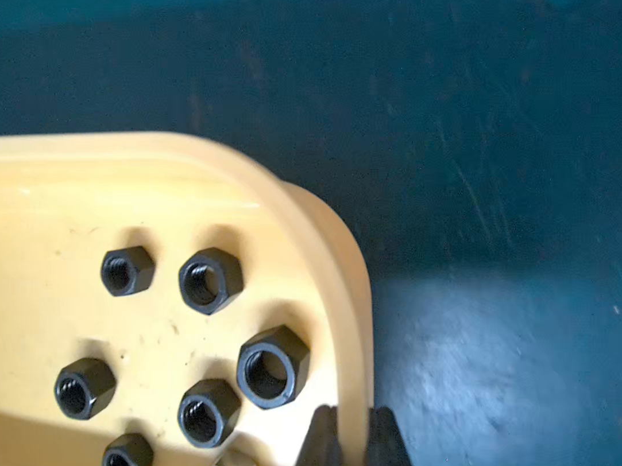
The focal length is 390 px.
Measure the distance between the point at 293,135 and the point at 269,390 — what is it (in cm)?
8.7

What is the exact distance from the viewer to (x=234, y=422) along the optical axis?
0.150 meters

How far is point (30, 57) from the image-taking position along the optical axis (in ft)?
0.596

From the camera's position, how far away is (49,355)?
0.184 m

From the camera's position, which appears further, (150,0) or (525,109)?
(150,0)

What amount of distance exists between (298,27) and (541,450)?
0.568ft

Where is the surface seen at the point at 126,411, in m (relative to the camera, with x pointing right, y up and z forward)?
(-0.076, -0.070, 0.173)

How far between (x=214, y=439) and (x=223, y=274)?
0.185 feet

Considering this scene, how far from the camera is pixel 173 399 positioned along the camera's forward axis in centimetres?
16.3

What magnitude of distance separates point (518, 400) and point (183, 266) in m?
0.129

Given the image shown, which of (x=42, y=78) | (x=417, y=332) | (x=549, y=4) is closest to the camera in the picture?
(x=549, y=4)

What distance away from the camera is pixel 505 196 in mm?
131

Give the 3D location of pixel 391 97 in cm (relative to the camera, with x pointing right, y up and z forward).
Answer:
(3.0, 4.6, 13.7)

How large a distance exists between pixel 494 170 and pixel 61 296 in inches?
7.25

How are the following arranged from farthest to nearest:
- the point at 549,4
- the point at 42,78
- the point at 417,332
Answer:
1. the point at 42,78
2. the point at 417,332
3. the point at 549,4

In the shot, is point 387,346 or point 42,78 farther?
point 42,78

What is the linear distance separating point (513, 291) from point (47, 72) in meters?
0.215

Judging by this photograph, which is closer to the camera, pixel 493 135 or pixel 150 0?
pixel 493 135

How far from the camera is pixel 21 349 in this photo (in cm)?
18.9

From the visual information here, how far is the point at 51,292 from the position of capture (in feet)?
0.587

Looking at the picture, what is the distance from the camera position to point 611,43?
0.374ft

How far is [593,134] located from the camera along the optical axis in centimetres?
12.0

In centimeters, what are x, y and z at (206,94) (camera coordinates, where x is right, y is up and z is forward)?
(-4.2, 5.3, 15.9)
